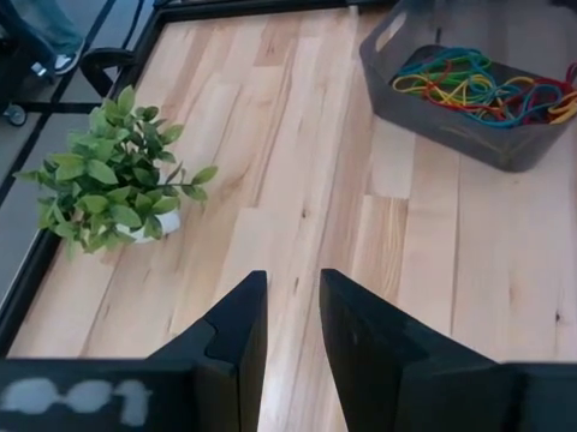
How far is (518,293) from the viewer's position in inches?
13.33

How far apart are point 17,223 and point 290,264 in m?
1.773

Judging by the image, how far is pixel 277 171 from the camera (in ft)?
1.475

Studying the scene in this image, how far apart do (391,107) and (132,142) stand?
267mm

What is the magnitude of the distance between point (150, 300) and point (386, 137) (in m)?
0.312

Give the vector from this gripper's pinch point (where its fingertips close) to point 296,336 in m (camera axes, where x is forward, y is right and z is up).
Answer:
(0.250, 0.004, -0.091)

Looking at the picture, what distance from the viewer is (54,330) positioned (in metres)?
0.413

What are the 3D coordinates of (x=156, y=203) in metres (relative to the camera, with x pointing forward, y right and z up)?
(0.336, -0.116, 0.011)

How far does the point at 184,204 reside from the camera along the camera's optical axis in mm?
455

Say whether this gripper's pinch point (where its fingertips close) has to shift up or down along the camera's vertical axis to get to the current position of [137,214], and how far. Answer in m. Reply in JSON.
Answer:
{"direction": "up", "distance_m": 0.022}

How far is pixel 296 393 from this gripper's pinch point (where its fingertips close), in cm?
26.4

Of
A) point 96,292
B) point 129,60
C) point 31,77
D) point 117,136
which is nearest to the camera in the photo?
point 117,136

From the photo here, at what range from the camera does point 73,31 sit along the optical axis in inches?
81.17

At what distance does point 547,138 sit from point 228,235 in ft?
0.997

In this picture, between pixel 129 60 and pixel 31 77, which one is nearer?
pixel 129 60

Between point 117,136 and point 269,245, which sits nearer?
point 117,136

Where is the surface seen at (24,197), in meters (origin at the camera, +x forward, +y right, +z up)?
(1.736, -1.241, 0.088)

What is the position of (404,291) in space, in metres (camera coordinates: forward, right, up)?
(0.359, 0.104, -0.068)

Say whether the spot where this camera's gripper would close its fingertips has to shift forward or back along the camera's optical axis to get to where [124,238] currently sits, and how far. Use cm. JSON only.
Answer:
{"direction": "forward", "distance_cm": 22.1}

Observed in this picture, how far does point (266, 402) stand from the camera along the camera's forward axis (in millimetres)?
338

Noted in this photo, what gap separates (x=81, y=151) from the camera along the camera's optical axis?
310 millimetres

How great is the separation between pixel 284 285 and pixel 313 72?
284 mm

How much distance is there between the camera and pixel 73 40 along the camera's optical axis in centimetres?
205.5

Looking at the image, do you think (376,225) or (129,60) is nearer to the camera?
(376,225)

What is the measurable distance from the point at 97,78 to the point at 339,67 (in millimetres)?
384

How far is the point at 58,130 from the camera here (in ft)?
6.231

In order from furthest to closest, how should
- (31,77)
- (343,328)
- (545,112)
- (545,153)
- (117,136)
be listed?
(31,77) → (545,112) → (545,153) → (117,136) → (343,328)
